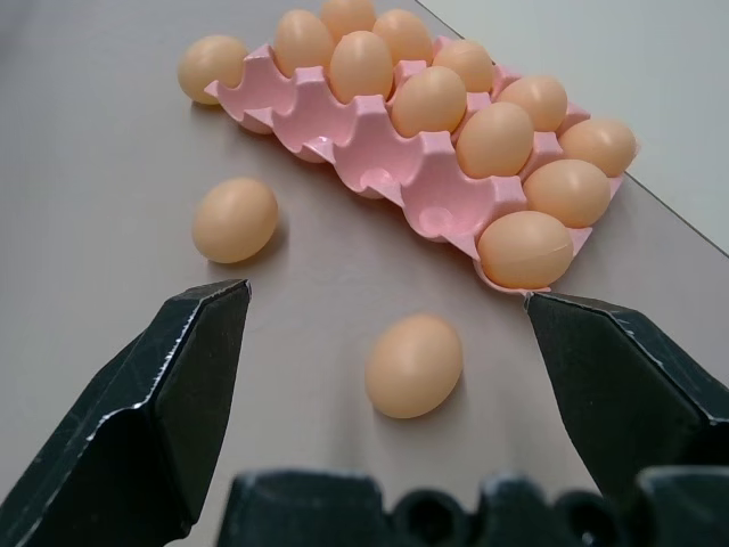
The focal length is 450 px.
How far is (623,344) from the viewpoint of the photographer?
0.227ft

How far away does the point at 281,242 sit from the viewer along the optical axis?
24.0 centimetres

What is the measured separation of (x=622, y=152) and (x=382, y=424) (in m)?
0.189

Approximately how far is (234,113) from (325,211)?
8.5 centimetres

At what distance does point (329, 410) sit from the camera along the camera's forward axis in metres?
0.191

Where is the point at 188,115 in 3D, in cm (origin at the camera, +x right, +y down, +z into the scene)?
(-11.1, -10.2, 29.3)

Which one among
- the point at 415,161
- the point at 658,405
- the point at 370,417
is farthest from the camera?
the point at 415,161

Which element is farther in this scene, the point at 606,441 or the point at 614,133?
the point at 614,133

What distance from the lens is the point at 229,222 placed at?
0.208 meters

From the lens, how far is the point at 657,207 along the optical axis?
272 millimetres

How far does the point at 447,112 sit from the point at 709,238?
0.555 feet

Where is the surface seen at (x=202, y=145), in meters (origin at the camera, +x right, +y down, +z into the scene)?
(-0.097, -0.079, 0.279)

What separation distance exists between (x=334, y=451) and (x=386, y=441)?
22mm

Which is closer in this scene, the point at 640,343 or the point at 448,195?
the point at 640,343

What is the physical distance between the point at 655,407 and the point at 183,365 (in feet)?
0.220

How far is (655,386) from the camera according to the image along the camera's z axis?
0.206 ft

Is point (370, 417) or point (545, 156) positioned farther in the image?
point (545, 156)

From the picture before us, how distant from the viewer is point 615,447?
71mm

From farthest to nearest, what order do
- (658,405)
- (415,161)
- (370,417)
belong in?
(415,161)
(370,417)
(658,405)

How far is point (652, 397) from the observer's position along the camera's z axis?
0.209 feet

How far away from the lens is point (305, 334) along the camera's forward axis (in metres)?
0.211

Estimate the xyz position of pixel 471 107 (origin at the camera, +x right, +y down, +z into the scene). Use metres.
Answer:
(0.064, -0.093, 0.254)

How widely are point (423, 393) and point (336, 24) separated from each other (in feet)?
0.799
